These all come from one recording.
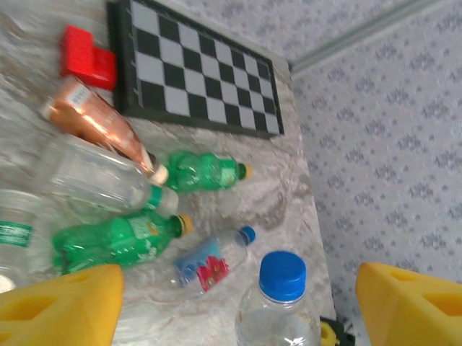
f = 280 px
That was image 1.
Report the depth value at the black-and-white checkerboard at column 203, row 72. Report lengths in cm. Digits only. 47.2
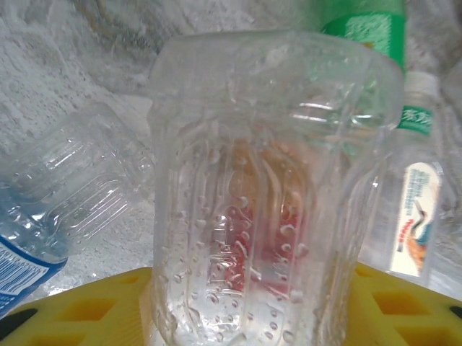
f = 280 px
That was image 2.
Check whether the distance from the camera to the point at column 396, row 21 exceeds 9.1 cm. yep
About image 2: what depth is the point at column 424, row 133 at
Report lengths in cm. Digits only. 20.9
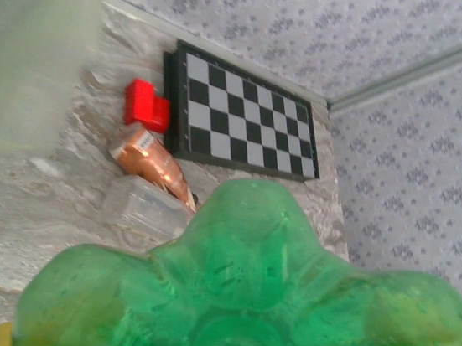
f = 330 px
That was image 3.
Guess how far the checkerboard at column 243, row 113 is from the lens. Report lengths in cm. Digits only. 57.8
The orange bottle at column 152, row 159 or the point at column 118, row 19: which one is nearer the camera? orange bottle at column 152, row 159
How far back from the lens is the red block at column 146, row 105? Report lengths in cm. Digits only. 45.7
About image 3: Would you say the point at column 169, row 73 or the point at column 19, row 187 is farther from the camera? point at column 169, row 73
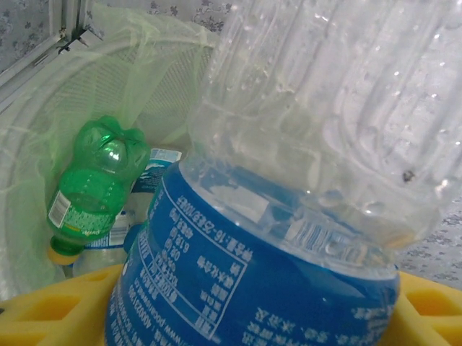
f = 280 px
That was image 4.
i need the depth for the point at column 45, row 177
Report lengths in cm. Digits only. 20.3
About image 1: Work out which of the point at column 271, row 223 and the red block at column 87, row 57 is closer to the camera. red block at column 87, row 57
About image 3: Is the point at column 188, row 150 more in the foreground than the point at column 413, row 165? yep
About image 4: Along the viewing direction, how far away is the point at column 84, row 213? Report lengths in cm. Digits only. 24.7
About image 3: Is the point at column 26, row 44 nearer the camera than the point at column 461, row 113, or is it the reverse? point at column 26, row 44
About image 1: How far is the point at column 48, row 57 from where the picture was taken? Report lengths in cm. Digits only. 34.0
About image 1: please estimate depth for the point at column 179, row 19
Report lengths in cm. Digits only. 45.8
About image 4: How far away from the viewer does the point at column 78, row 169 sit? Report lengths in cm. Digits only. 24.4
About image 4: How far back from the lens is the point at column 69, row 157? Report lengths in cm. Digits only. 24.0
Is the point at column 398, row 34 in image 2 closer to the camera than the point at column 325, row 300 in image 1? yep
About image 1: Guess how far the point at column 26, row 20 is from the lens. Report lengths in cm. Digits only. 33.1
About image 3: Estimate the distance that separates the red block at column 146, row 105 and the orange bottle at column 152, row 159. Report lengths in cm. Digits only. 9.4
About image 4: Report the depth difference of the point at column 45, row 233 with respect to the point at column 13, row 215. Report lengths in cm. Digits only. 12.5
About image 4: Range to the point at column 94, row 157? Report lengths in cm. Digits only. 23.8
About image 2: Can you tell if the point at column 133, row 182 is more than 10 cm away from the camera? yep
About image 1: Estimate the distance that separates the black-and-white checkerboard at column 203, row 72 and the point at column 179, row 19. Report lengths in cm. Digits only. 9.1
